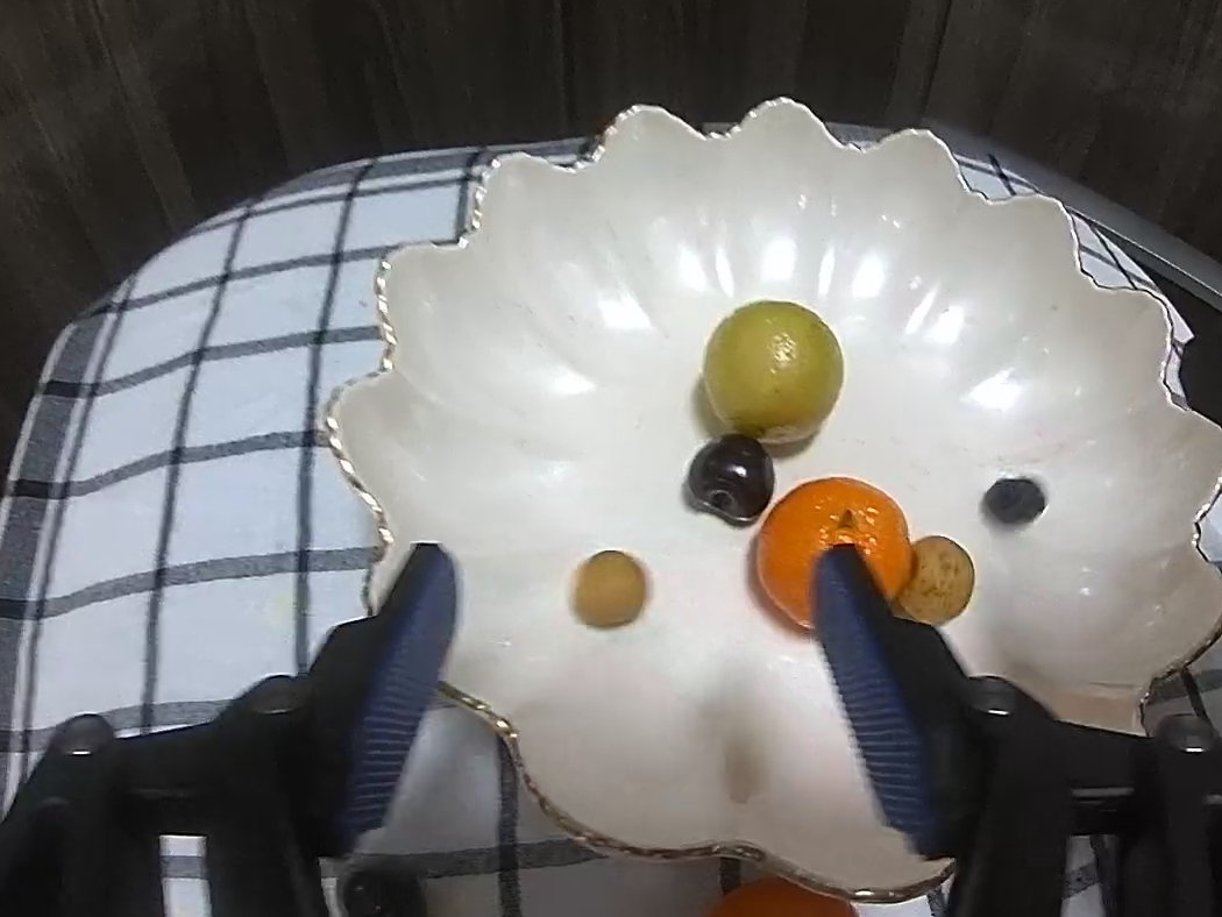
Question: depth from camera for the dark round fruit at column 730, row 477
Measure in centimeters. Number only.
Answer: 22.0

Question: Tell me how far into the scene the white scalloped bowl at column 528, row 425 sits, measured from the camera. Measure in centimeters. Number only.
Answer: 24.8

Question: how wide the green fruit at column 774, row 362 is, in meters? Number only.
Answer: 0.046

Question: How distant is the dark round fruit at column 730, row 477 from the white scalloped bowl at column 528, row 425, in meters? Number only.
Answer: 0.074

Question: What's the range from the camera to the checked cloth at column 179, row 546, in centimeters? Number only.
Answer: 22.0

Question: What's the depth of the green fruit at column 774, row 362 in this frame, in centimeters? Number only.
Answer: 22.3

